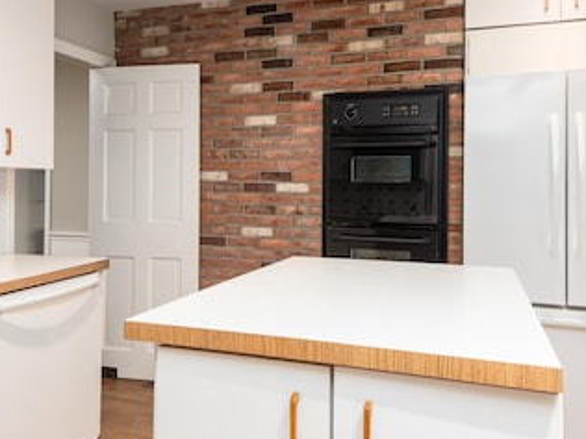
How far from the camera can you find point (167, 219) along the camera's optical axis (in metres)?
3.77

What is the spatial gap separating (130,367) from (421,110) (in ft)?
8.19

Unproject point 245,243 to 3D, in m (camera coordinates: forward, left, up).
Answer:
(3.68, 0.30, -0.14)

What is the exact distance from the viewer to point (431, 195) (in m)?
3.28

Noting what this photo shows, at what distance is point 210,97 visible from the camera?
3.72 meters

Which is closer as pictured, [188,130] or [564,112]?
[564,112]

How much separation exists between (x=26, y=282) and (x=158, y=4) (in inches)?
87.9

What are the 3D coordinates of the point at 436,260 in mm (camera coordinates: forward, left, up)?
(3266, -788, -217)

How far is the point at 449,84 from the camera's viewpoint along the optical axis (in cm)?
326

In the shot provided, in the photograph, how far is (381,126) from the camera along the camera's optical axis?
3.37 m

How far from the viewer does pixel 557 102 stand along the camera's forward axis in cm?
284

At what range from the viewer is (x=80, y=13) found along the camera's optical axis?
359cm

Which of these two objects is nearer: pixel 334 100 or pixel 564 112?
pixel 564 112

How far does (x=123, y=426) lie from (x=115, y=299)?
958mm

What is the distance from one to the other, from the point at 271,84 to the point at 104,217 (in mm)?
1428

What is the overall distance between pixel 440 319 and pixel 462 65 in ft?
7.37

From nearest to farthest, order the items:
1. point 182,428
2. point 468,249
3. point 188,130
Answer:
1. point 182,428
2. point 468,249
3. point 188,130

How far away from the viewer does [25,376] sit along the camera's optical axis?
2279mm

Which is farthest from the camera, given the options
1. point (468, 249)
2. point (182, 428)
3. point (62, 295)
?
point (468, 249)

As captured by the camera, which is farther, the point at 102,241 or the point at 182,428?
the point at 102,241

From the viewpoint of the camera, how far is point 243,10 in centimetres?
362

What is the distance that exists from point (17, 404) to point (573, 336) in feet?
8.08

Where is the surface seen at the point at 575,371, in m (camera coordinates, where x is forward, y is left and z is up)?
(2.86, -1.34, -0.71)
